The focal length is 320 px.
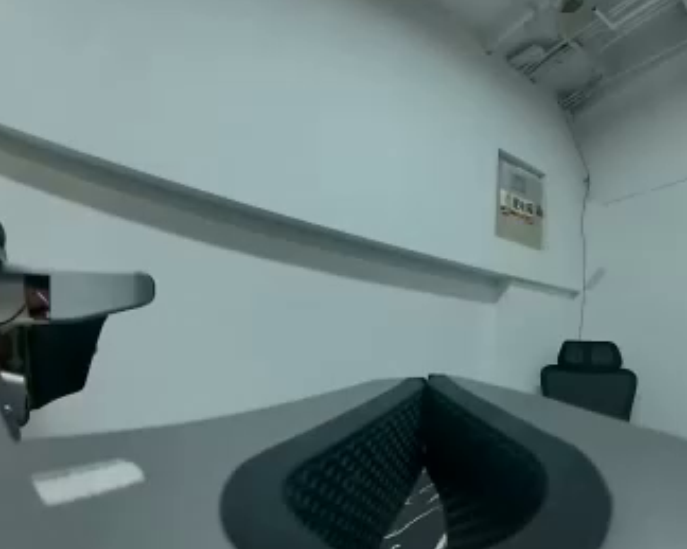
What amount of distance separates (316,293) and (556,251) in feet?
4.725

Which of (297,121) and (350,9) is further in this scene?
(350,9)

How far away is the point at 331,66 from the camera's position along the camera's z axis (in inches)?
51.51

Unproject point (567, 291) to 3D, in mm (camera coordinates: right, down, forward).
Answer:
(1391, 152, 1711)

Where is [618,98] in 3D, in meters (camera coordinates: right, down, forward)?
(1.933, -1.241, 1.520)

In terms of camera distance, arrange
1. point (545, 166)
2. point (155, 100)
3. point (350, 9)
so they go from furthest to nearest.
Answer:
point (545, 166) → point (350, 9) → point (155, 100)

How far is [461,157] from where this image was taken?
1.492 metres

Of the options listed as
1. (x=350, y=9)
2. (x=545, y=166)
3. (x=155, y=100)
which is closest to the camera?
(x=155, y=100)

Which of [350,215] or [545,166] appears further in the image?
[545,166]

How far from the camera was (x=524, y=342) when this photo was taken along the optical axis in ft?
5.245

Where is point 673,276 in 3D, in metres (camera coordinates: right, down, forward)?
(1.797, 0.092, 1.197)

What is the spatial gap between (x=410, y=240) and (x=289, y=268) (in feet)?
1.719

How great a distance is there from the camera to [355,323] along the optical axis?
4.683ft

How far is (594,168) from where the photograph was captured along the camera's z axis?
5.718 feet

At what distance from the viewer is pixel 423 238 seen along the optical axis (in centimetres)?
138.6

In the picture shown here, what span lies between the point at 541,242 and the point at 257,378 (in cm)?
168.5

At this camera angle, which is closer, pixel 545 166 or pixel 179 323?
pixel 179 323

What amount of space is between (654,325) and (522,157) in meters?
1.299

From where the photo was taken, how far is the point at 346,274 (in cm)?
143.1

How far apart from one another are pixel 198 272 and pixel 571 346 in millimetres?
1838

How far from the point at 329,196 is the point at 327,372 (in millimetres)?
728

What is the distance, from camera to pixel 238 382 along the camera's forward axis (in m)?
1.269

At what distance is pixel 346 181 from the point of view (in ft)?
4.249
